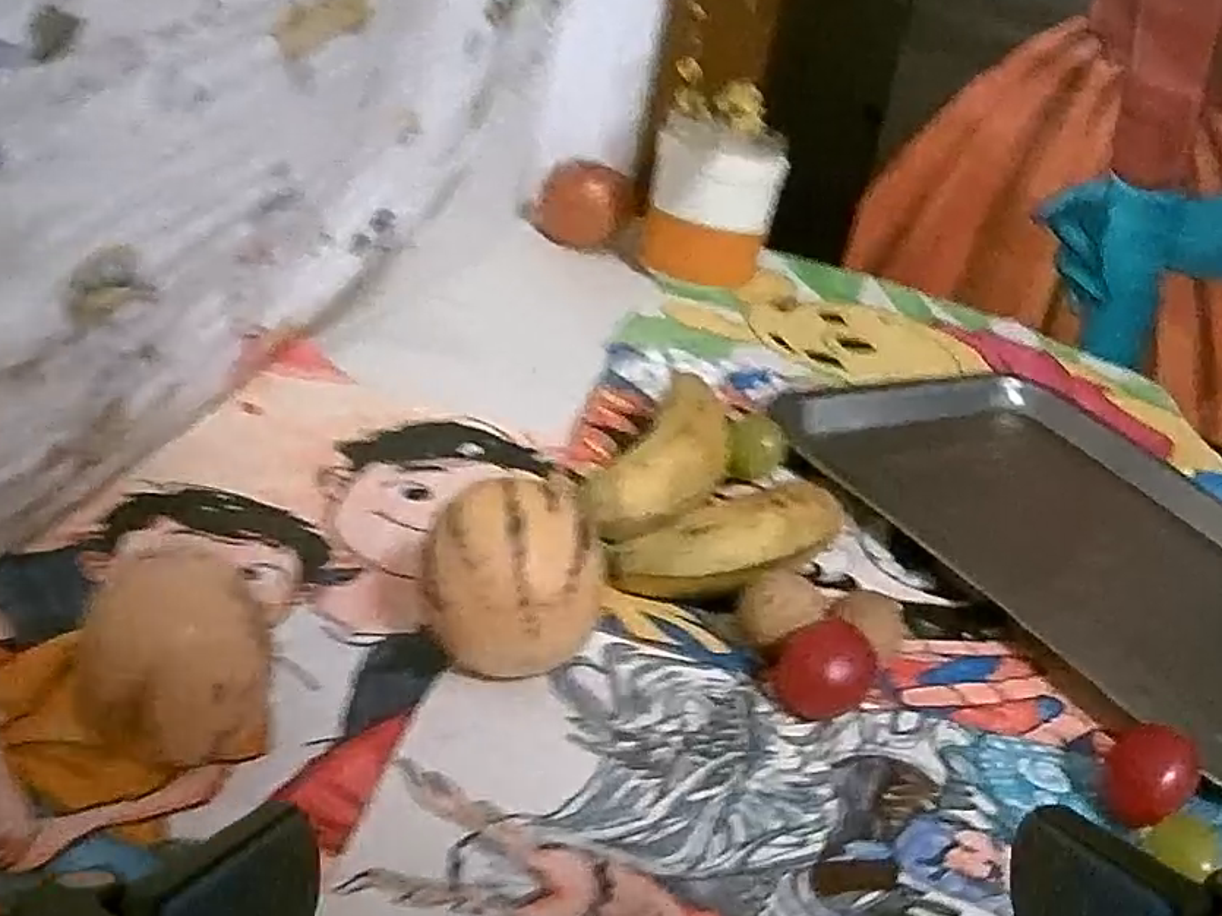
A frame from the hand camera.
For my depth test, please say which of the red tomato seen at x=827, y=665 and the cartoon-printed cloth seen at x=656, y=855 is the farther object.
The red tomato is more distant.
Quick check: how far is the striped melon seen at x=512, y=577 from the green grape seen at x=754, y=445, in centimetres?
Around 19.1 centimetres, point to point.
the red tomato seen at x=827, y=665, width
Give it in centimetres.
Around 3.1 centimetres, I'd say.
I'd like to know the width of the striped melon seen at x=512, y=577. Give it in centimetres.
Around 4.7 centimetres, I'd say.
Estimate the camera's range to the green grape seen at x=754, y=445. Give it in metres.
Maybe 0.436 metres.
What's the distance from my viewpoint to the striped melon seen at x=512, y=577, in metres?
Roughly 0.267 metres from the viewpoint.
